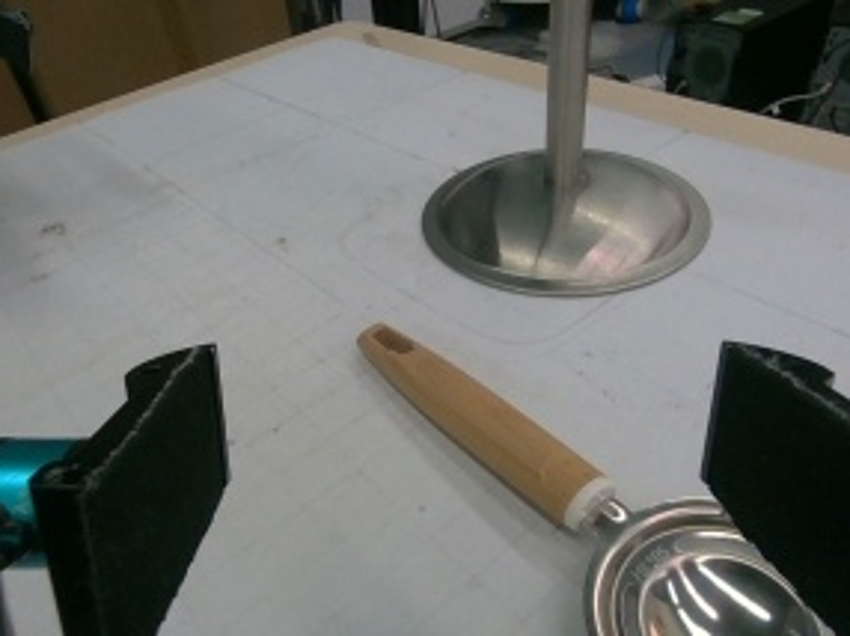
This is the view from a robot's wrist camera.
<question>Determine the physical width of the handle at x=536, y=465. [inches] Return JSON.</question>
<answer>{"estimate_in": 0.9}</answer>
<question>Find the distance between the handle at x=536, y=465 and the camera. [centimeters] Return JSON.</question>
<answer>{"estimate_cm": 20.3}</answer>
